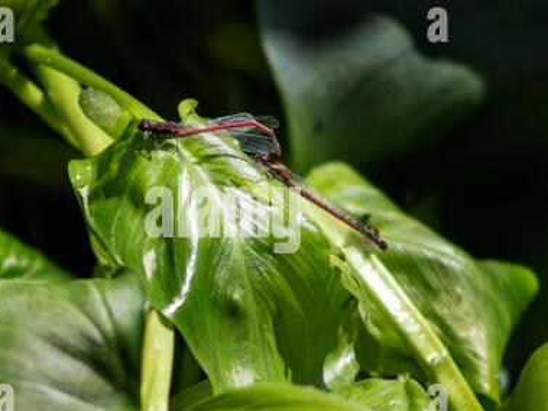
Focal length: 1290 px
How long would the mating damselfly pair be if I held it up to a ruler in inches? Answer in JSON. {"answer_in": 2.4}
Identify the one closer to the camera: the green stalk at pixel (9,77) or the sunlit leaf at pixel (220,255). Answer in JSON. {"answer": "sunlit leaf"}
